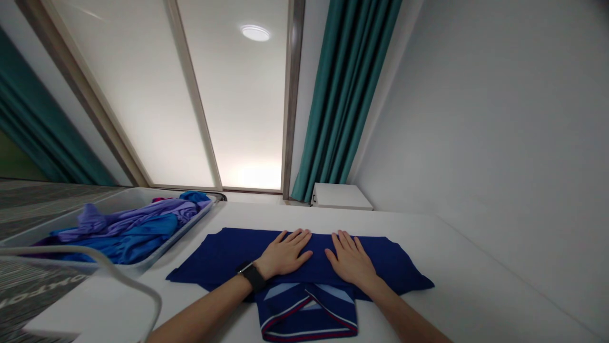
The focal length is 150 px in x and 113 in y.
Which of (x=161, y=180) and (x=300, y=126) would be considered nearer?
(x=300, y=126)

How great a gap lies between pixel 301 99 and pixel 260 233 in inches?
48.41

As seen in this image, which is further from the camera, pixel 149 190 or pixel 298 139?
pixel 298 139

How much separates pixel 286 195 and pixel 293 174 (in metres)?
0.42

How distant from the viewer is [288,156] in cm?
149.0

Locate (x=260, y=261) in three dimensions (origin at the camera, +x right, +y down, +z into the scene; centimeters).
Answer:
(-9.5, 25.2, 32.3)

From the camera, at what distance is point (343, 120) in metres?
1.15

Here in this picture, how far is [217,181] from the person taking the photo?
1.95 metres

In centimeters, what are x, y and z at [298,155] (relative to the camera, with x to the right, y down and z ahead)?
(-5.3, -22.9, 140.6)

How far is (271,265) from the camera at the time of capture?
1.043ft

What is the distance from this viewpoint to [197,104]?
131.6 centimetres

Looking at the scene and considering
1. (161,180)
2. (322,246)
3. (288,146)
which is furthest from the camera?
(161,180)

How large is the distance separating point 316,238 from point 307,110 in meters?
1.16

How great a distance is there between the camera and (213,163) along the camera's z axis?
177.3 cm

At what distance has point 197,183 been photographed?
2.01 meters

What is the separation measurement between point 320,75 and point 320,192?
1.13 m

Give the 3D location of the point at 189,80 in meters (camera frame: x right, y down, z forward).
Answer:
(-0.916, -0.984, 1.195)

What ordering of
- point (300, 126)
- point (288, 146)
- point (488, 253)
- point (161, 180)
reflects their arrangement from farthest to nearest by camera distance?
point (161, 180) > point (288, 146) > point (300, 126) > point (488, 253)

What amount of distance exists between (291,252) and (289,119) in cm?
127.3

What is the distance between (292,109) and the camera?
4.051ft

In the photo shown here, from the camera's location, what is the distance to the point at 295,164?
4.881ft

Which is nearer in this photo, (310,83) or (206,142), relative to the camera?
(310,83)

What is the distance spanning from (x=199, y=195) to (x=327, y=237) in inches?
19.51
